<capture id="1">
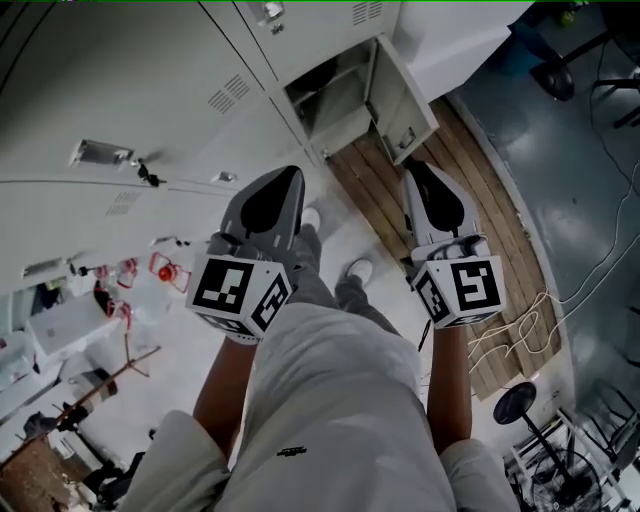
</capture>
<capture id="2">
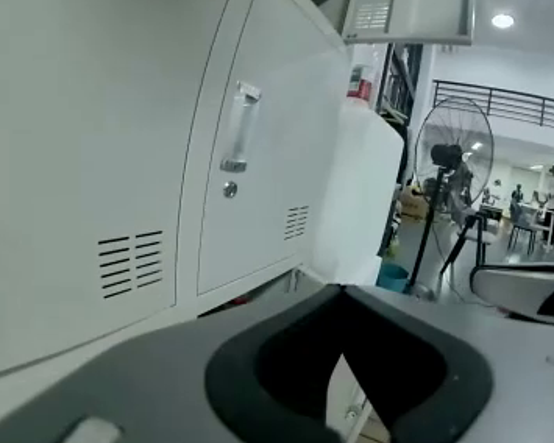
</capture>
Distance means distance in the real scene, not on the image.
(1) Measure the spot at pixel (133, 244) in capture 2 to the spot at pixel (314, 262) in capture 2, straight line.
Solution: 40.5 cm
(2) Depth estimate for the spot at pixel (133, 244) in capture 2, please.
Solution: 22.0 cm
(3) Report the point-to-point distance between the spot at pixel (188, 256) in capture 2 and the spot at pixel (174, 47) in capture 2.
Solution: 21.6 cm
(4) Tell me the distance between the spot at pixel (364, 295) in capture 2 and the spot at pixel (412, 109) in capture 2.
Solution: 521.1 cm
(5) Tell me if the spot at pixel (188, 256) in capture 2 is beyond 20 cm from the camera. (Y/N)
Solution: Y
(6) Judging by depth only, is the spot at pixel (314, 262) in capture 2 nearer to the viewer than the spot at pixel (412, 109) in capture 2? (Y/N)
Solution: Y
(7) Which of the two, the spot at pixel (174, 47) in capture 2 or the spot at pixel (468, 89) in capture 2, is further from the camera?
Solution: the spot at pixel (468, 89) in capture 2
